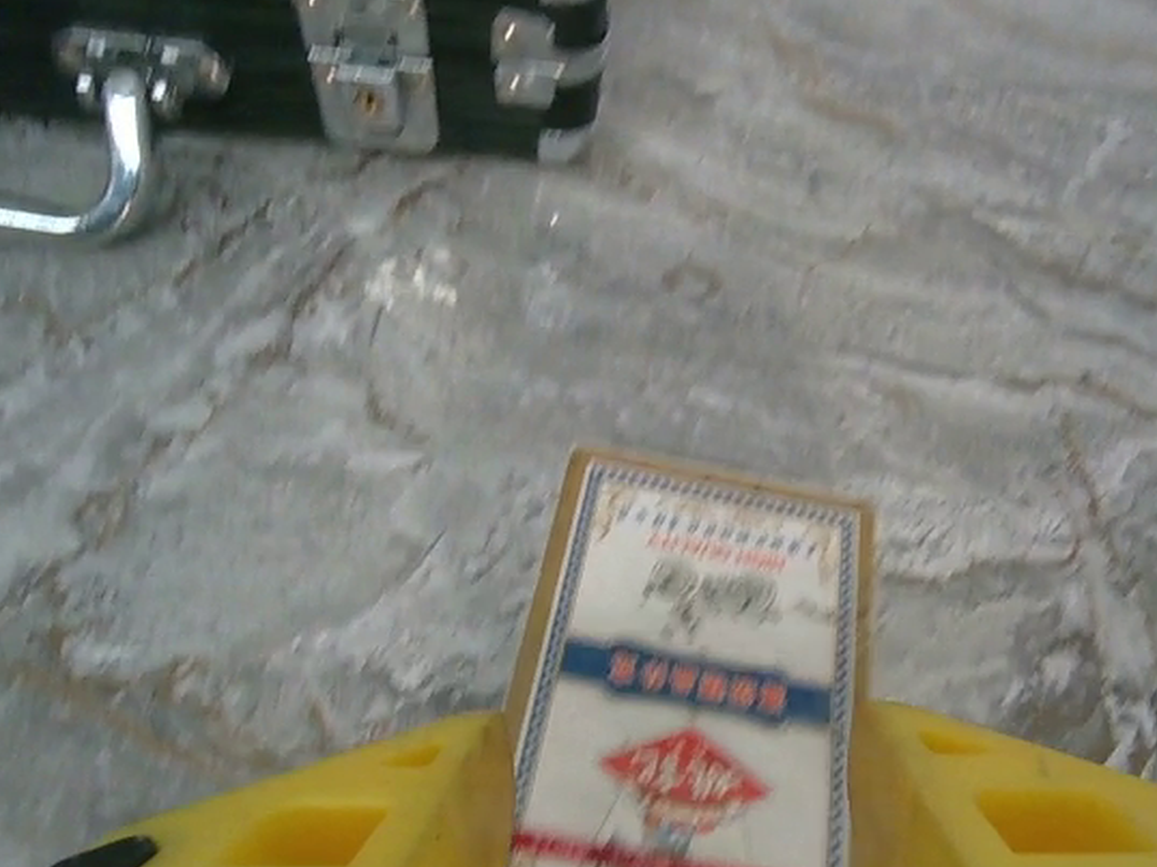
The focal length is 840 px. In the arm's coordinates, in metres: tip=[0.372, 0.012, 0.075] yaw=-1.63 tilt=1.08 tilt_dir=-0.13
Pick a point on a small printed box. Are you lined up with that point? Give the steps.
Small printed box: at (715, 667)
Going straight down, the gripper lands at: (649, 824)
Offset right in the image ≈ 0.012 m
Offset up in the image ≈ 0.024 m
Image right, in the arm's axes = (cos(yaw), sin(yaw)) = (cos(-1.63), sin(-1.63)) = (-0.059, -0.998)
Image up, in the arm's axes = (-sin(yaw), cos(yaw)) = (0.998, -0.059)
Move = offset right × image right + offset up × image up = 0.012 × (-0.059, -0.998) + 0.024 × (0.998, -0.059) = (0.023, -0.013) m
Target = tip + move = (0.372, 0.012) + (0.023, -0.013) = (0.395, -0.001) m
Length of the move = √(0.023² + (-0.013)²) = 0.026 m
Lined up (within 0.02 m)? 0.026 ≥ 0.02, so no
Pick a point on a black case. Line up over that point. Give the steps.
Black case: at (265, 3)
Going straight down, the gripper lands at: (649, 824)
Offset right in the image ≈ -0.086 m
Offset up in the image ≈ 0.153 m
Image right, in the arm's axes = (cos(yaw), sin(yaw)) = (cos(-1.63), sin(-1.63)) = (-0.059, -0.998)
Image up, in the arm's axes = (-sin(yaw), cos(yaw)) = (0.998, -0.059)
Move = offset right × image right + offset up × image up = -0.086 × (-0.059, -0.998) + 0.153 × (0.998, -0.059) = (0.158, 0.077) m
Target = tip + move = (0.372, 0.012) + (0.158, 0.077) = (0.530, 0.089) m
Length of the move = √(0.158² + 0.077²) = 0.176 m
Lined up before the move (within 0.02 m)? 0.176 ≥ 0.02, so no
